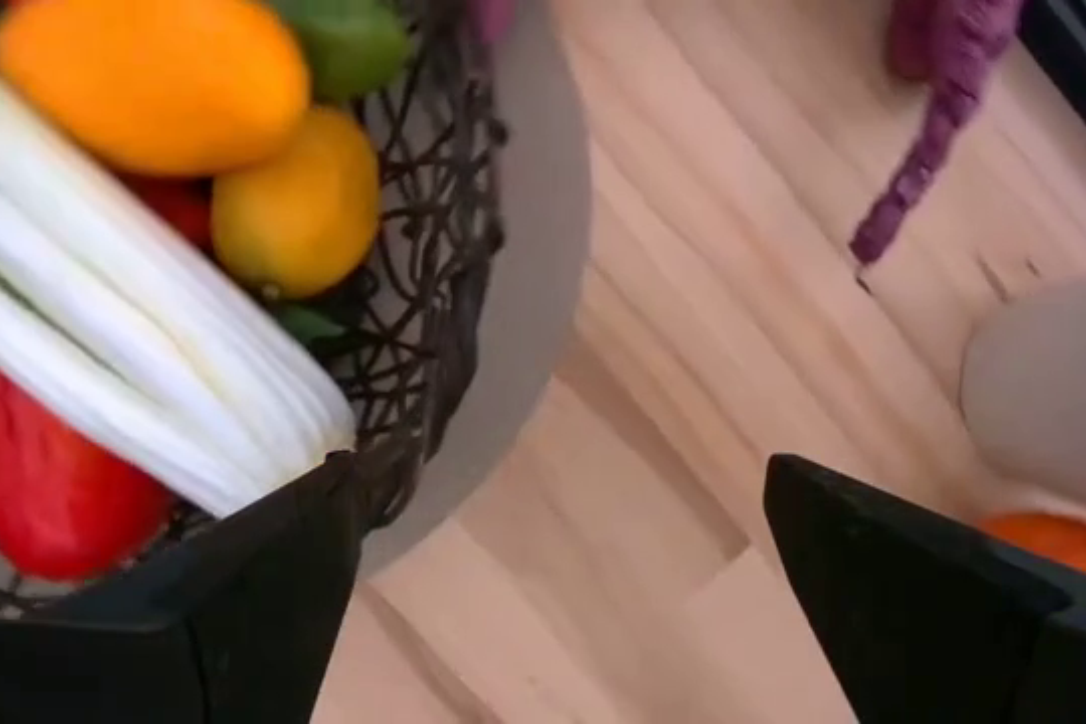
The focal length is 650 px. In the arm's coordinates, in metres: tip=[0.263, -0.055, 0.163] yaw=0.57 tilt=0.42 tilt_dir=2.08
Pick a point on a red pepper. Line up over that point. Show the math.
Red pepper: at (73, 509)
Going straight down, the gripper lands at: (527, 434)
Offset right in the image ≈ -0.141 m
Offset up in the image ≈ -0.019 m
Image right, in the arm's axes = (cos(yaw), sin(yaw)) = (cos(0.57), sin(0.57)) = (0.842, 0.540)
Image up, in the arm's axes = (-sin(yaw), cos(yaw)) = (-0.540, 0.842)
Move = offset right * image right + offset up * image up = -0.141 * (0.842, 0.540) + (-0.019) * (-0.540, 0.842) = (-0.108, -0.092) m
Target = tip + move = (0.263, -0.055) + (-0.108, -0.092) = (0.155, -0.147) m
Distance to move = sqrt((-0.108)^2 + (-0.092)^2) = 0.142 m
Already lined up (within 0.02 m)? 0.142 >= 0.02, so no
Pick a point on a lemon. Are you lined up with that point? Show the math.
Lemon: at (298, 204)
Going straight down, the gripper lands at: (527, 434)
Offset right in the image ≈ -0.078 m
Offset up in the image ≈ 0.077 m
Image right, in the arm's axes = (cos(yaw), sin(yaw)) = (cos(0.57), sin(0.57)) = (0.842, 0.540)
Image up, in the arm's axes = (-sin(yaw), cos(yaw)) = (-0.540, 0.842)
Move = offset right * image right + offset up * image up = -0.078 * (0.842, 0.540) + 0.077 * (-0.540, 0.842) = (-0.107, 0.023) m
Target = tip + move = (0.263, -0.055) + (-0.107, 0.023) = (0.156, -0.032) m
Distance to move = sqrt((-0.107)^2 + 0.023^2) = 0.109 m
Lined up (within 0.02 m)? 0.109 >= 0.02, so no
